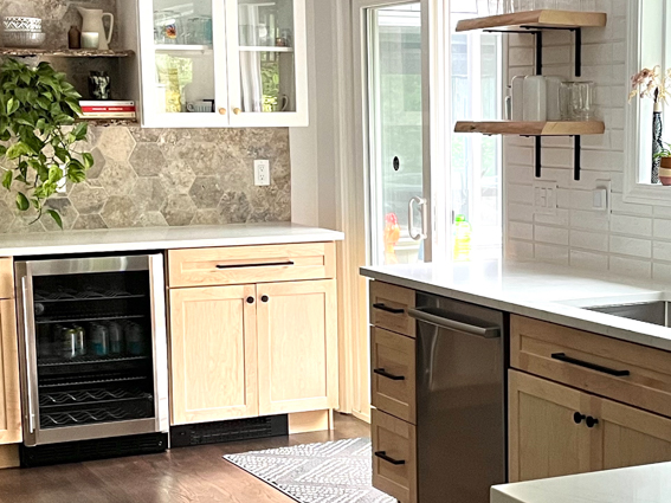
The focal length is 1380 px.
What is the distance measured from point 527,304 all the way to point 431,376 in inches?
25.7

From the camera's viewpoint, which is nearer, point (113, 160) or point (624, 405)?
point (624, 405)

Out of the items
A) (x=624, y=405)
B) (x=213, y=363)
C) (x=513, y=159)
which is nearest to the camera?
(x=624, y=405)

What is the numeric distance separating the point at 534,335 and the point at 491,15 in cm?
133

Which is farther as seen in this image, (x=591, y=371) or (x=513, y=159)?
(x=513, y=159)

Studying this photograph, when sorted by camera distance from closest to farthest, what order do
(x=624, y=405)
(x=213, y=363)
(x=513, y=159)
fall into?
(x=624, y=405)
(x=513, y=159)
(x=213, y=363)

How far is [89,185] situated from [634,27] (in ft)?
9.61

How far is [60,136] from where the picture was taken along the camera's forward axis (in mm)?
6181

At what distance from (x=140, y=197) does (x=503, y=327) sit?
2946 millimetres

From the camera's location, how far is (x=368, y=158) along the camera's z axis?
633 centimetres

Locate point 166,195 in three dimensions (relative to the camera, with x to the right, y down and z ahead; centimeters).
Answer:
(-78, -25, 655)

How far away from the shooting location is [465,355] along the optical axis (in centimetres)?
415

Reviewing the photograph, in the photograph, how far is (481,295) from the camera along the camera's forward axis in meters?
4.02

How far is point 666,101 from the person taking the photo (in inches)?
171

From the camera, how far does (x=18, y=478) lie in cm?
560

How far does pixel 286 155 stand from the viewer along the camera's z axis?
6742 mm

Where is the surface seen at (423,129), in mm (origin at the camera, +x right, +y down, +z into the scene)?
(370, -512, 5823)

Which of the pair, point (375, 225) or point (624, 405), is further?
point (375, 225)

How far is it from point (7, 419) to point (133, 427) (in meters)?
0.51

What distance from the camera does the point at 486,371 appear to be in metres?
4.04

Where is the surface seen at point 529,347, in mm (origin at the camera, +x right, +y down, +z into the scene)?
(544, 268, 3832)

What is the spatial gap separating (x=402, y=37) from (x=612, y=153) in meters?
1.76

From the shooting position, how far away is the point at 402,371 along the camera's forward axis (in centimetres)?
458
